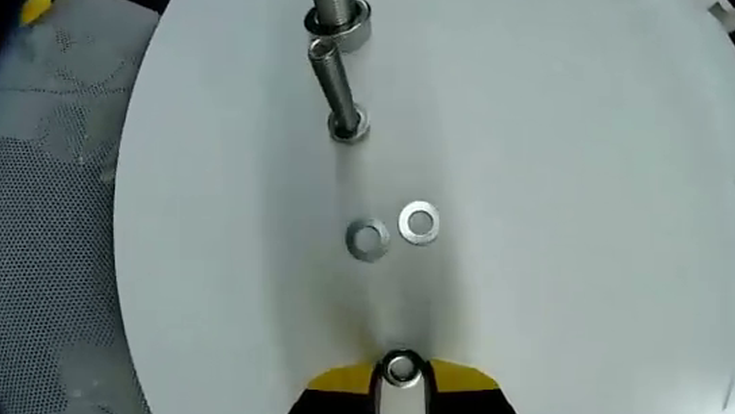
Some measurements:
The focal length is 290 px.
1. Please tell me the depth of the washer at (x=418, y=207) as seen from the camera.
12.7 centimeters
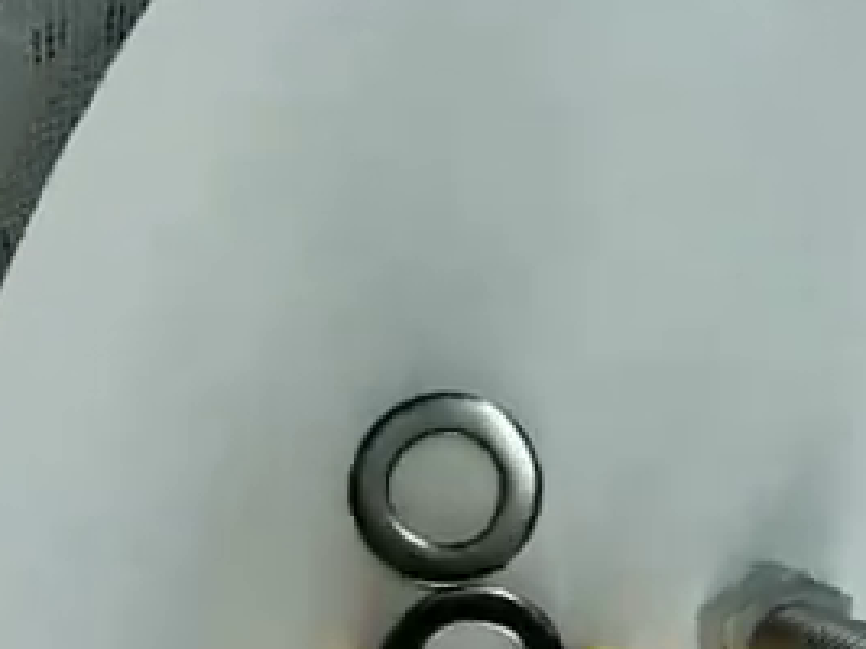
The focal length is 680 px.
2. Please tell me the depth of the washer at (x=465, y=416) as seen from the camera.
13.4 centimeters
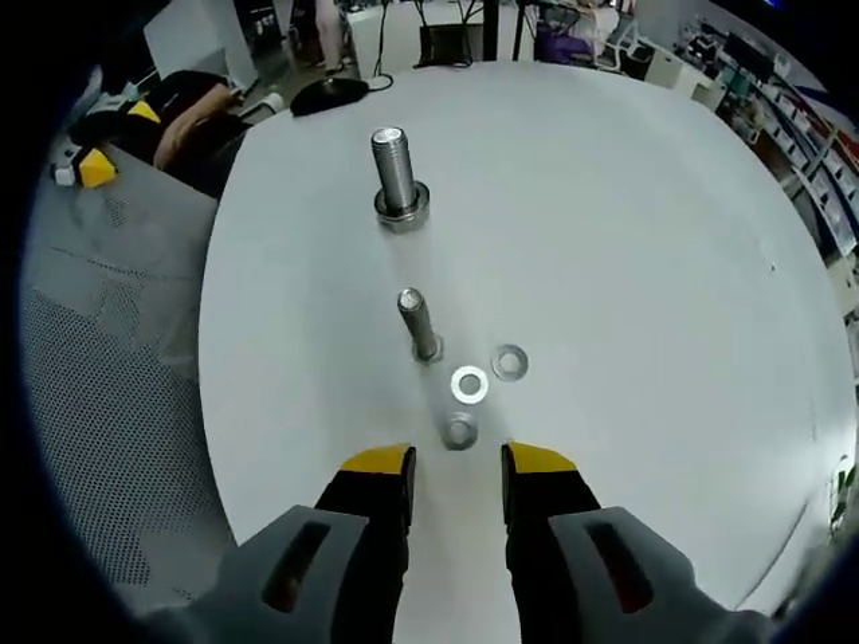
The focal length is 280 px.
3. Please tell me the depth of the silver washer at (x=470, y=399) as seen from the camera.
14.3 centimeters
